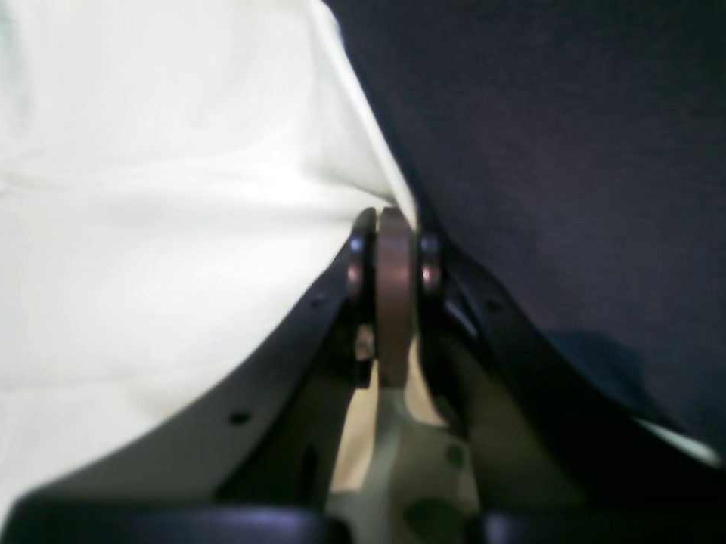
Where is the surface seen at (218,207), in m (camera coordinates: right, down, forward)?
(-0.049, -0.022, 0.149)

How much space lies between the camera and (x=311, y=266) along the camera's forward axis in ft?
0.454

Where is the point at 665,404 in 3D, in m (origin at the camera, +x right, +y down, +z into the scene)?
(0.088, 0.039, 0.112)

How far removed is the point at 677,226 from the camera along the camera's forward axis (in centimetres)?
11.4

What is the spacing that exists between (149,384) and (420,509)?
10.4cm

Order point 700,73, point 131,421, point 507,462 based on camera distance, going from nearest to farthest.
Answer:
1. point 507,462
2. point 700,73
3. point 131,421

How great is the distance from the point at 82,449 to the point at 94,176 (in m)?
0.102

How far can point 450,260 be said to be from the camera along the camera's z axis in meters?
0.096

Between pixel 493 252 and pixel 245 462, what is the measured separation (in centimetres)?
10.1

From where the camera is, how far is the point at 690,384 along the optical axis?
111 millimetres

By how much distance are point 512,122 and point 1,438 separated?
22.4cm

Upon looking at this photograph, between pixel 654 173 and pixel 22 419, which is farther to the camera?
pixel 22 419

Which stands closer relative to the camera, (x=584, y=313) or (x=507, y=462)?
(x=507, y=462)

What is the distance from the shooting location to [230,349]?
0.147 meters

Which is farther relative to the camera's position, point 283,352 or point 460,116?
point 460,116

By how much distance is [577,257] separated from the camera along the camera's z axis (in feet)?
0.401

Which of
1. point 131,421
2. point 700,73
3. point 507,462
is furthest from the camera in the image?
point 131,421

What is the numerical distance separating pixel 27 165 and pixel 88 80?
0.132 feet

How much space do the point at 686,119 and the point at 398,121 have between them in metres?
0.088

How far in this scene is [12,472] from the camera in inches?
6.77

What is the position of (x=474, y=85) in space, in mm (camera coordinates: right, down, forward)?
(37, -62, 135)

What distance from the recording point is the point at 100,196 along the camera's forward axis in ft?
0.534

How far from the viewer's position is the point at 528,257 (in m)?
0.127
